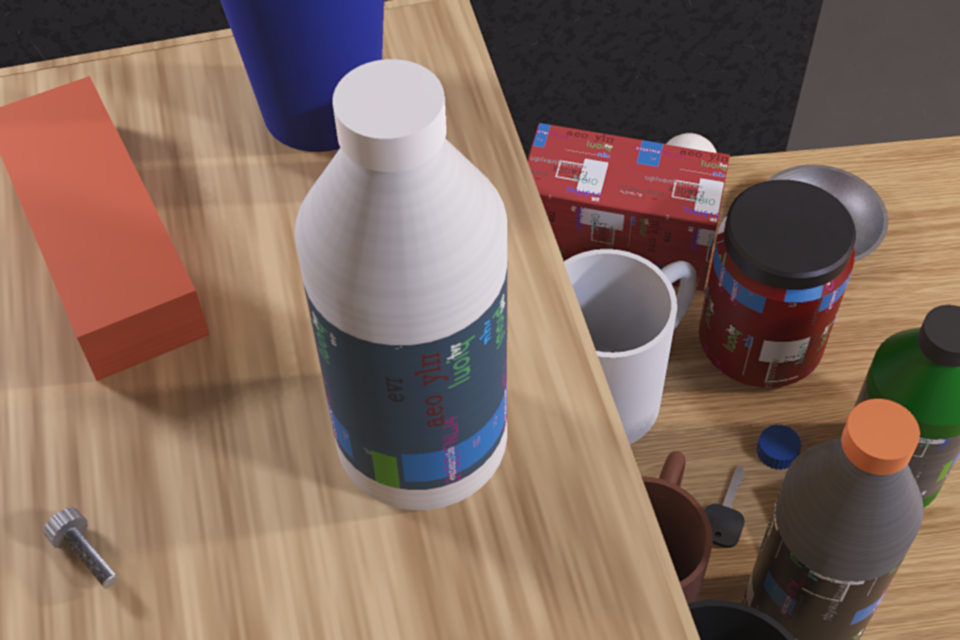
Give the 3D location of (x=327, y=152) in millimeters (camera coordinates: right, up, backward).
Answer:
(-67, 74, -585)

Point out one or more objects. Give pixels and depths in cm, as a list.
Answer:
- box (629, 196): 82.3 cm
- bottle (407, 294): 38.0 cm

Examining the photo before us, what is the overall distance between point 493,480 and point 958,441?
13.10 inches

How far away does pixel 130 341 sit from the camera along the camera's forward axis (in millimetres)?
508

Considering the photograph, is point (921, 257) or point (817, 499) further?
point (921, 257)

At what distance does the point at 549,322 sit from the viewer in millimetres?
529

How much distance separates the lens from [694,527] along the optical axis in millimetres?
688

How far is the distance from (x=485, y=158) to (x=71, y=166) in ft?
0.570

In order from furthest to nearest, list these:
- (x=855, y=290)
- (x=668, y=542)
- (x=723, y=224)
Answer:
(x=855, y=290)
(x=723, y=224)
(x=668, y=542)

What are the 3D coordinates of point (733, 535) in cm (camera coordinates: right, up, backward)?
(14.4, -12.3, -75.7)

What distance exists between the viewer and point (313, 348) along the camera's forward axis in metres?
0.523

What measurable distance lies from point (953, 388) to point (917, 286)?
0.197 meters

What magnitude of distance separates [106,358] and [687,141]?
1.613ft

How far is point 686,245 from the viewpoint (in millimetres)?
831

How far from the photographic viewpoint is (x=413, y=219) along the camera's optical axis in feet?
1.216

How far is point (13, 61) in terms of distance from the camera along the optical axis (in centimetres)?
120.8

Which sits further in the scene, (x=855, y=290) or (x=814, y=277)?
(x=855, y=290)

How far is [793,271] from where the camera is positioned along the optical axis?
2.392 ft
